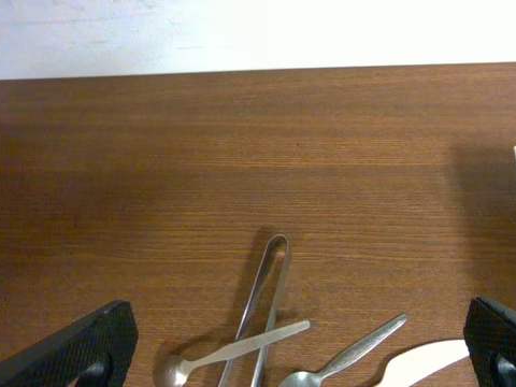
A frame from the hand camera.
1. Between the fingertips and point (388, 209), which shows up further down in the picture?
the fingertips
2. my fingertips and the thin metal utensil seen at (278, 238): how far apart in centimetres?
24.8
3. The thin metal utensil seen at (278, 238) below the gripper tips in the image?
no
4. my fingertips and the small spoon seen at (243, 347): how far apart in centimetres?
21.7
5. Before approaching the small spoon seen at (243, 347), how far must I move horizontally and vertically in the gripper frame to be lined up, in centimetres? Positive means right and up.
-4.9, -16.7
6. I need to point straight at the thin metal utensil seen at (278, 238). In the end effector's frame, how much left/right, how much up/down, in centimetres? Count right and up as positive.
-2.4, -11.6
